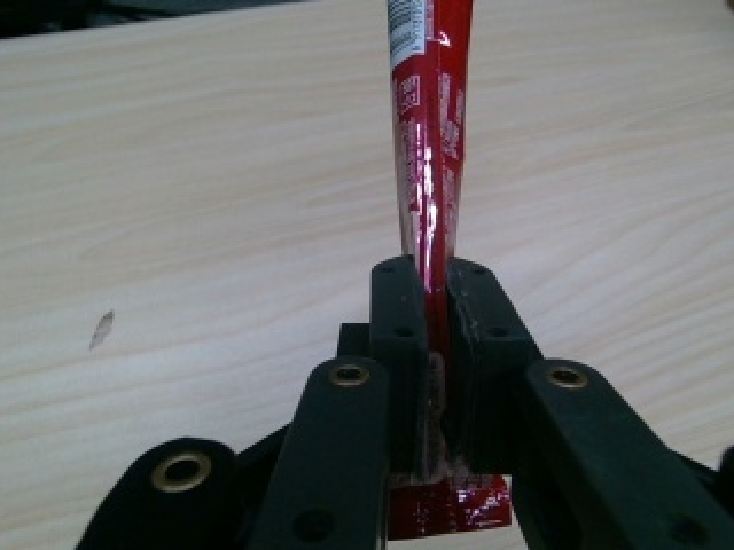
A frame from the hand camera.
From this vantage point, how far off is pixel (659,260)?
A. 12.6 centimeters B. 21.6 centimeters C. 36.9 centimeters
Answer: B. 21.6 centimeters
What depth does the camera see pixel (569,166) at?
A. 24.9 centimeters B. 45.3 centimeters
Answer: A. 24.9 centimeters
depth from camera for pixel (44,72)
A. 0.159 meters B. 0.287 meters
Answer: B. 0.287 meters
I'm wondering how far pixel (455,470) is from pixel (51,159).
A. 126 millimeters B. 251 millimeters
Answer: B. 251 millimeters
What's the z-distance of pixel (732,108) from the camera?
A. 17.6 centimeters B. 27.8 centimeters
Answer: B. 27.8 centimeters
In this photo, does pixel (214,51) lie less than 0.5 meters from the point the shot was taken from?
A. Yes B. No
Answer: A. Yes
